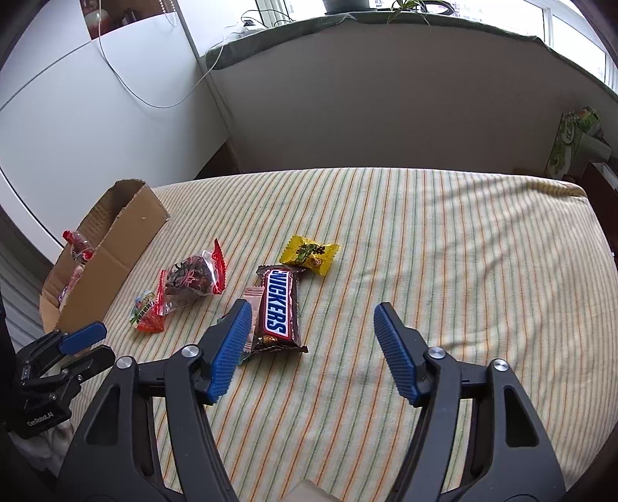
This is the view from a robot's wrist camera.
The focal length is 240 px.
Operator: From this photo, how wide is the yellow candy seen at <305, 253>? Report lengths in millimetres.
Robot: 23 mm
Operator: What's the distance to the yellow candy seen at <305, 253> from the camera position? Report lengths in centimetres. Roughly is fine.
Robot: 19 cm
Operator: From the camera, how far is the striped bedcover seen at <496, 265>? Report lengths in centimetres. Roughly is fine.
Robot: 15 cm
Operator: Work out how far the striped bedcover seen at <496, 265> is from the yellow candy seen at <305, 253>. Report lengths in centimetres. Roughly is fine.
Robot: 16 cm
